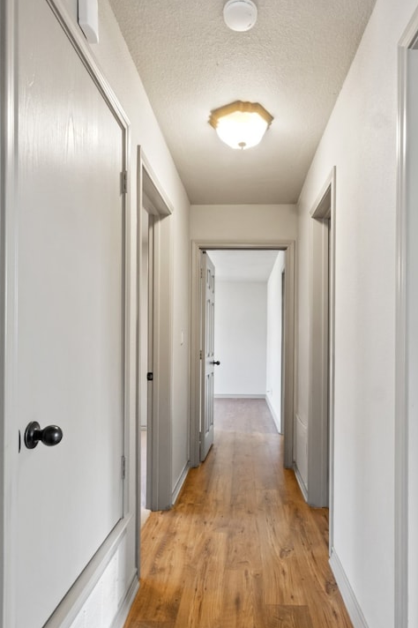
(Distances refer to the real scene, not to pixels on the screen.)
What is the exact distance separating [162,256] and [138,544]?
183cm

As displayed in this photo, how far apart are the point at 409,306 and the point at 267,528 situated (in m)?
1.94

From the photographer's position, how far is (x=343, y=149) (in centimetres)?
219

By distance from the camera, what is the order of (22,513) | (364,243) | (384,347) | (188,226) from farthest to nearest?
(188,226) > (364,243) > (384,347) > (22,513)

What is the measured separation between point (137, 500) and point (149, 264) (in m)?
1.64

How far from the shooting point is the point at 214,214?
163 inches

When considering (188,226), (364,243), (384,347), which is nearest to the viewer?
(384,347)

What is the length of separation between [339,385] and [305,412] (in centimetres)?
126

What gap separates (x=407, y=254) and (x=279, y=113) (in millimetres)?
1591

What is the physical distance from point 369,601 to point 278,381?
4.91 meters

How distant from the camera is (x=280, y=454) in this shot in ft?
14.7

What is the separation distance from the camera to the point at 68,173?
1.32 m

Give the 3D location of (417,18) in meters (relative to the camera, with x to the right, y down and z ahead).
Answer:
(0.57, -0.80, 1.22)

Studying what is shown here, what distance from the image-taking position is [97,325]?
5.14ft

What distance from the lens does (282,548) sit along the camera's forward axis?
240cm

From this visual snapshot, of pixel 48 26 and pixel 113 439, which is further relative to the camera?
pixel 113 439

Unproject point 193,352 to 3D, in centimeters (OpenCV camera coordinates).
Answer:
(-13, 35, 401)

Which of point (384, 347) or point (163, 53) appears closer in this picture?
point (384, 347)

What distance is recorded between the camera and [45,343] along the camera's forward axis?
1.17 meters

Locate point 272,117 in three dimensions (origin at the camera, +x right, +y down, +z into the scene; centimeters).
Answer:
(37, -111, 259)

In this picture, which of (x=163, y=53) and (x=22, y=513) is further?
(x=163, y=53)

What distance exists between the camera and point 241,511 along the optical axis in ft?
9.70

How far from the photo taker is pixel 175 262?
3.32m
